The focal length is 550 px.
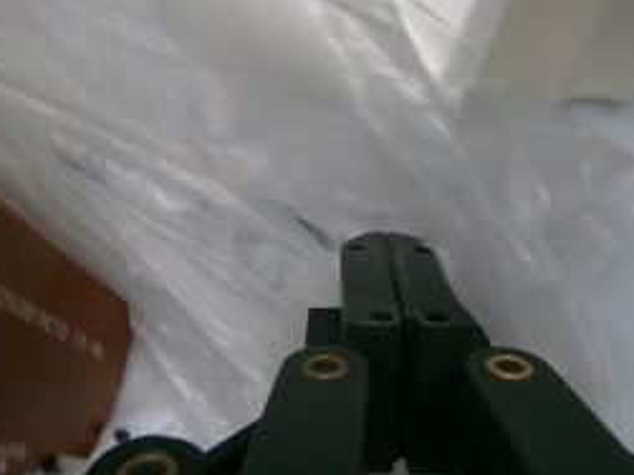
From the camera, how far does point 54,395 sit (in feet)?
0.306

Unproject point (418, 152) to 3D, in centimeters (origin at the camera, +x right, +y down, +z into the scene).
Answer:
(2.2, -1.8, 11.8)

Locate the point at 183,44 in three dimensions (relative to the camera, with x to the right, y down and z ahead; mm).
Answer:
(-34, -50, 145)

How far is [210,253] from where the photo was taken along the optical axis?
0.113 m

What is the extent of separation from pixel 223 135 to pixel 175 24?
4.1 cm

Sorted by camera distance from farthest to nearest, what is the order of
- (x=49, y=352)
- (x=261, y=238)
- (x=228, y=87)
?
1. (x=228, y=87)
2. (x=261, y=238)
3. (x=49, y=352)

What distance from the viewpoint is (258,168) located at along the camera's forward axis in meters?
0.124

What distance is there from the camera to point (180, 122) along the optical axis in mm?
132

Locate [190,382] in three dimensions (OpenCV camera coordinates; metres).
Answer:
(-0.024, 0.027, 0.103)

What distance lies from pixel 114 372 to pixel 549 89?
0.106m

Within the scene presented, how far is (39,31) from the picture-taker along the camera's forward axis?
154mm

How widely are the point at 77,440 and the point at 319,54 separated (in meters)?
0.098

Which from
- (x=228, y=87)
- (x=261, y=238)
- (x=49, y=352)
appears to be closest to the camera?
(x=49, y=352)

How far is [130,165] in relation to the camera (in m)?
0.126

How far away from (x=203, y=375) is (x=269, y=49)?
0.081 m

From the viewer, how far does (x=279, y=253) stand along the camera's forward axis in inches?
4.42

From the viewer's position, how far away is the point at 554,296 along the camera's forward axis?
102 mm

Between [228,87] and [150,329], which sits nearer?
[150,329]

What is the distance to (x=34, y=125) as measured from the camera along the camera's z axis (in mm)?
134

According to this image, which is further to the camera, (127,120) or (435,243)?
(127,120)

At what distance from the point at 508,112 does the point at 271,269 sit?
61mm

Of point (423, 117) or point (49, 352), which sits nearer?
point (49, 352)

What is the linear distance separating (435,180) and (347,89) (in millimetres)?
31
